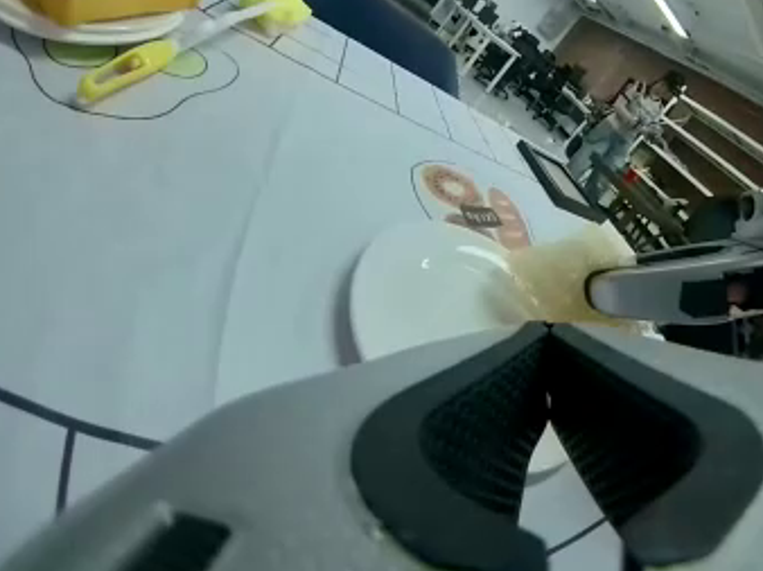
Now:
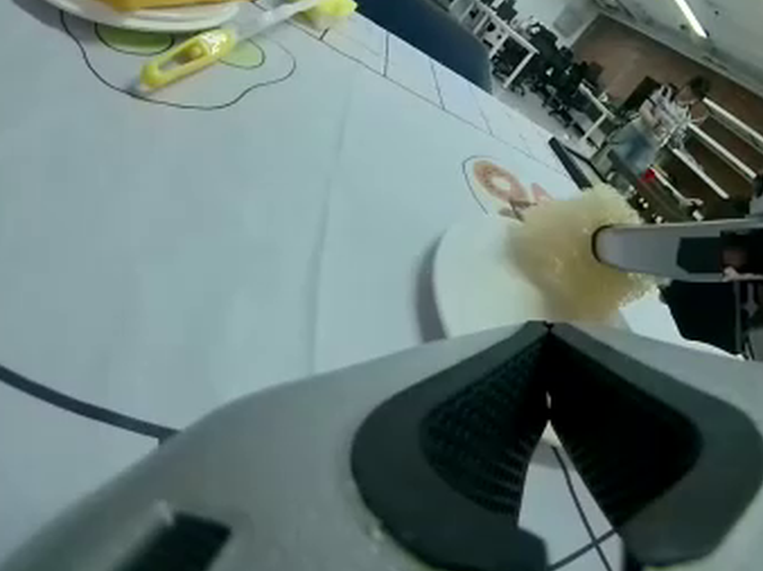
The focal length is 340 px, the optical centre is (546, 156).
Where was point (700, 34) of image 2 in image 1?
[681, 35]
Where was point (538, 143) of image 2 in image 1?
[504, 146]
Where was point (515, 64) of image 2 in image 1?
[498, 68]
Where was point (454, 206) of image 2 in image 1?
[395, 212]
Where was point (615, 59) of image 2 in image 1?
[597, 62]
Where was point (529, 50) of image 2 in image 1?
[511, 54]
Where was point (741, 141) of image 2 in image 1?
[724, 139]
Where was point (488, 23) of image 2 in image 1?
[470, 28]
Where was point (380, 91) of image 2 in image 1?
[328, 97]
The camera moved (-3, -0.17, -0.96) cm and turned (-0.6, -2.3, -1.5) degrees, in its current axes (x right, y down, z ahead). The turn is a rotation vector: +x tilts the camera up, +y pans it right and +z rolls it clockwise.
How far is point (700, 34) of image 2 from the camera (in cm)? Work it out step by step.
Match in image 1: (681, 35)
Lens distortion: too large to triangulate
Estimated depth ≈ 421.0 cm
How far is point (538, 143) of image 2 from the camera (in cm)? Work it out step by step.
Match in image 1: (504, 146)
Lens distortion: small
Corrected for the turn = (504, 146) rotated by (0.6, 2.3, 1.5) degrees = (518, 142)
Parallax in x = 518 - 538 = -20 px
Pixels from centre = 518 - 546 = -28 px
Depth = (focal length * move right - pixels from centre * move ahead) / parallax = (340 * (-3) - (-28) * (-0.96)) / (-20) = (-1020 - 26.88) / (-20) = -1046.88 / (-20) = 52.3 cm
